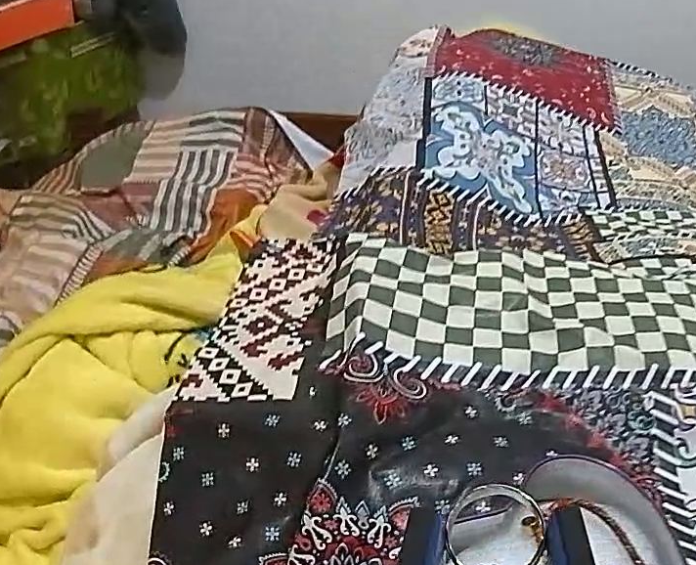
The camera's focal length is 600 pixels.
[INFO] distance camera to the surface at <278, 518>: 23.7 centimeters
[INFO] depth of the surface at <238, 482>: 25.3 centimeters
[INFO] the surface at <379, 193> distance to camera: 52.9 centimeters
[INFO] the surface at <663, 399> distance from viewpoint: 25.8 centimeters
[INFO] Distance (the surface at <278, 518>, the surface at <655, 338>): 21.0 centimeters
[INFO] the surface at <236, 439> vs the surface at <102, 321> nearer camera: the surface at <236, 439>
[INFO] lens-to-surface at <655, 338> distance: 28.4 centimeters
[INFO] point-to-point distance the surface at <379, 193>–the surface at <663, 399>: 32.7 centimeters
